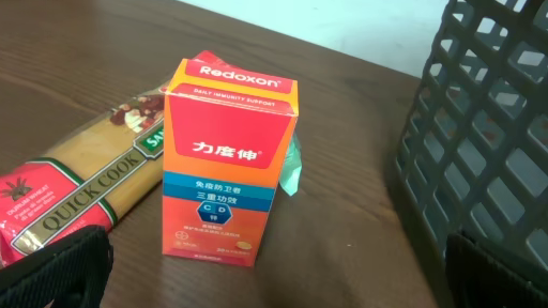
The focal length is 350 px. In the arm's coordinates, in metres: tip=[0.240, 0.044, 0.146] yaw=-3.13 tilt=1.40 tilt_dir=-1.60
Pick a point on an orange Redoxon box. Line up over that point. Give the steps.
Orange Redoxon box: at (229, 105)
Where the gripper would land: below the picture
Offset right in the picture ≈ -0.020 m
Offset up in the picture ≈ 0.090 m
Picture right, in the arm's axes = (cos(yaw), sin(yaw)) = (cos(-3.13), sin(-3.13)) = (-1.000, -0.012)
Picture up, in the arm's axes = (-sin(yaw), cos(yaw)) = (0.012, -1.000)
Move = offset right · picture right + offset up · picture up = -0.020 · (-1.000, -0.012) + 0.090 · (0.012, -1.000) = (0.021, -0.090) m
Goal = tip + move = (0.240, 0.044) + (0.021, -0.090) = (0.261, -0.046) m
Distance to move = √(0.021² + (-0.090)²) = 0.092 m
Lined up before moving (within 0.02 m)? 0.092 ≥ 0.02, so no
